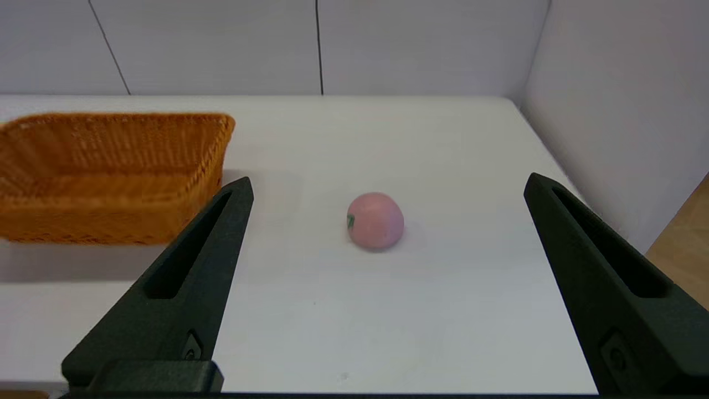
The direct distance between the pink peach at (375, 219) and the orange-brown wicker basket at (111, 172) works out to 384mm.
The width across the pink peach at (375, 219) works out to 58mm.
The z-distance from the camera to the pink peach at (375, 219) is 348mm.
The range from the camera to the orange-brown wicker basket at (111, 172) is 486mm.
